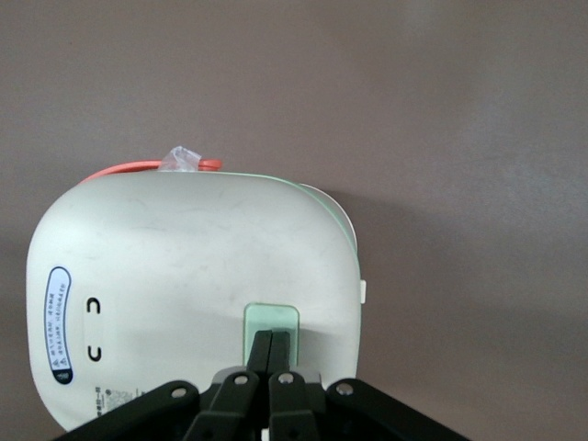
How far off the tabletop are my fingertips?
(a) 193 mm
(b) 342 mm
(a)
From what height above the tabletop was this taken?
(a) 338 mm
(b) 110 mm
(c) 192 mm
(a)
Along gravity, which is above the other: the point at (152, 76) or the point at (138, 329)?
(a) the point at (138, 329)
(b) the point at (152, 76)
(a)
